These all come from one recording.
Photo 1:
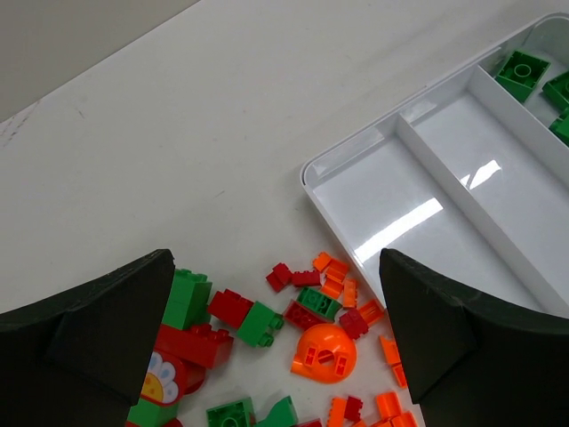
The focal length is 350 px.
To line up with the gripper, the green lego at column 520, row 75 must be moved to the left in this image.
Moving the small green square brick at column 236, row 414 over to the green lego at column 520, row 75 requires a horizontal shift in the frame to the right.
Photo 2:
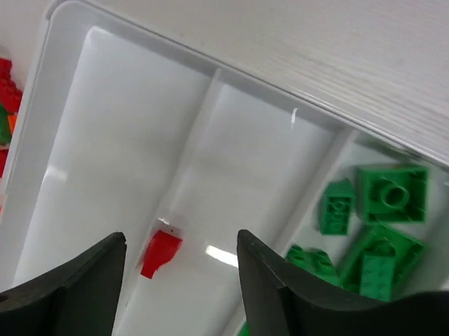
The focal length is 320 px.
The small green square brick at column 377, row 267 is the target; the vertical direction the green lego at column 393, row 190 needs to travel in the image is down.
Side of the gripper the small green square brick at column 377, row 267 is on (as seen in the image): right
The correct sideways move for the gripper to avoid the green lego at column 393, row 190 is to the left.
